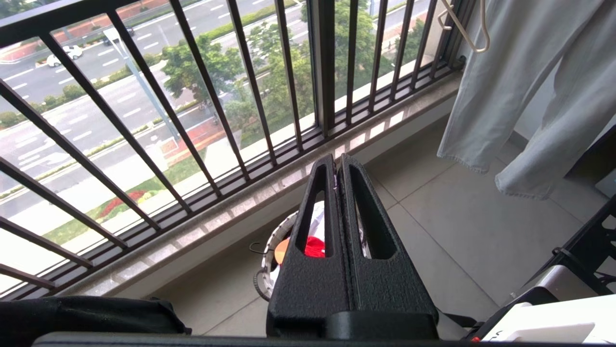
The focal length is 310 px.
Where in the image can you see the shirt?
[315,246]

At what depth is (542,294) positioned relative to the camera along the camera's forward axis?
0.460m

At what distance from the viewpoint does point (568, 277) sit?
1.543ft

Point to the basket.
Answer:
(269,251)

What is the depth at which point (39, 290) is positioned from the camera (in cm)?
112.2

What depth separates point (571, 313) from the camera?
32.6cm

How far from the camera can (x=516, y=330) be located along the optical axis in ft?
1.270

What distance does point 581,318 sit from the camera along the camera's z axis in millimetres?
306

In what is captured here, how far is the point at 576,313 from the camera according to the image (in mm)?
320
